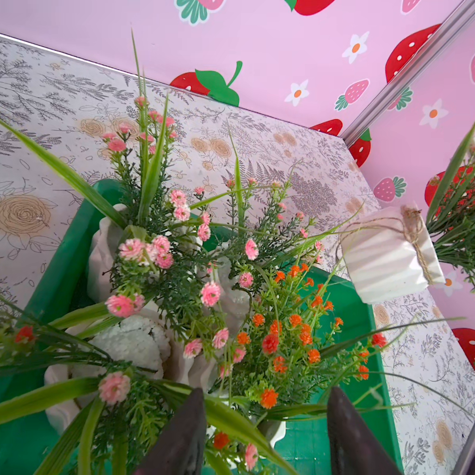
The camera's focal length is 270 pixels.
**What side-to-side motion aligns the claw with the green storage box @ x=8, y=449?**
Left: 7.1 inches

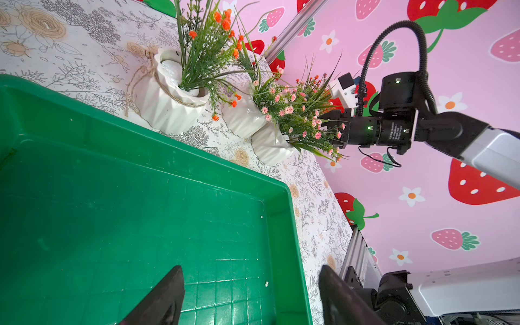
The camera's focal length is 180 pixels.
**What side-to-side motion aligns the claw with the potted gypsophila @ x=181, y=84?**
Left: 3.9 inches

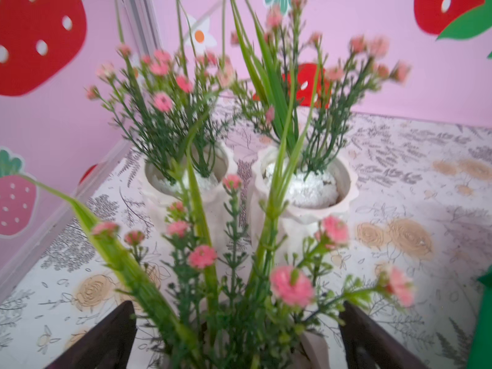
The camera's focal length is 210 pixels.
**What side-to-side motion aligns the claw with the potted gypsophila @ x=159, y=101?**
Left: 1.7 inches

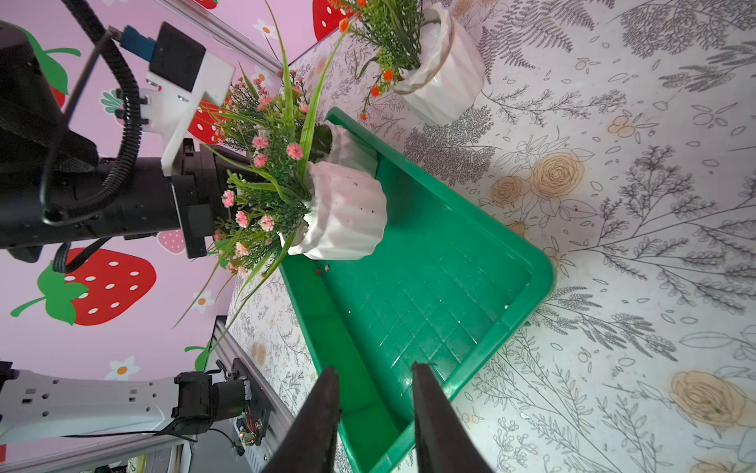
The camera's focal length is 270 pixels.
**What side-to-side motion aligns the claw with the white pot @ x=439, y=91?**
Right: 2.6 inches

